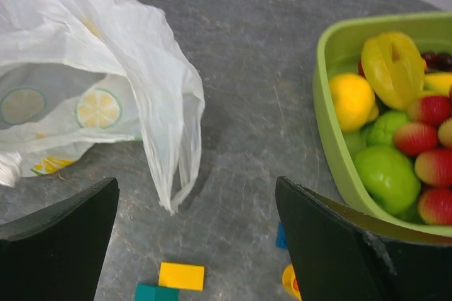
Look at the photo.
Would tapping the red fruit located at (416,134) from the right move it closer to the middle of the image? yes
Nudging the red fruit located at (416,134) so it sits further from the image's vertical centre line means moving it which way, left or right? right
